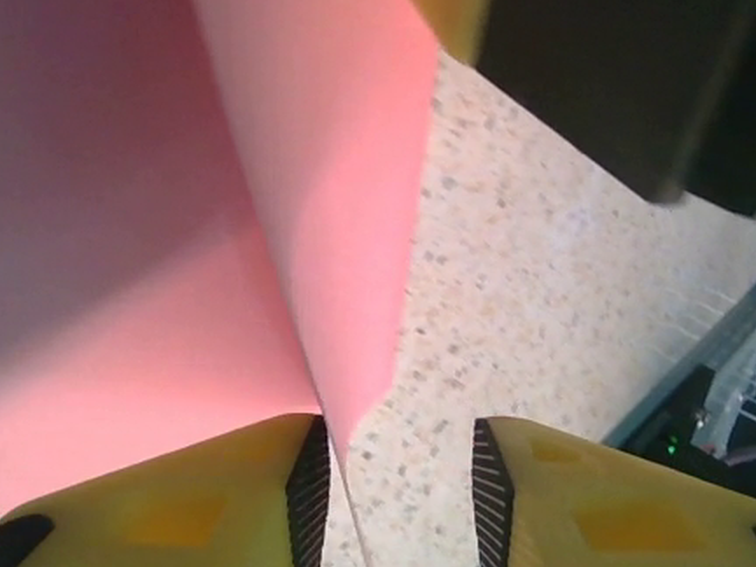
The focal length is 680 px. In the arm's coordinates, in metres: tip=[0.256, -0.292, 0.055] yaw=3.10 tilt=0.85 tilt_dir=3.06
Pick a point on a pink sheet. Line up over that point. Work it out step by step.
Pink sheet: pixel (130, 275)
Going straight down, the gripper lands at: (218, 313)
Offset right in the picture ≈ -0.014 m
Offset up in the picture ≈ 0.014 m
Picture right, in the arm's axes = (cos(yaw), sin(yaw)) = (cos(3.10), sin(3.10)) = (-0.999, 0.042)
Picture up, in the arm's axes = (-sin(yaw), cos(yaw)) = (-0.042, -0.999)
Move = offset right · picture right + offset up · picture up = -0.014 · (-0.999, 0.042) + 0.014 · (-0.042, -0.999) = (0.013, -0.015) m
New position = tip + move = (0.256, -0.292) + (0.013, -0.015) = (0.269, -0.307) m
Length of the move = √(0.013² + (-0.015)²) = 0.01985 m
Lined up already (within 0.02 m)? 0.01985 < 0.02, so yes
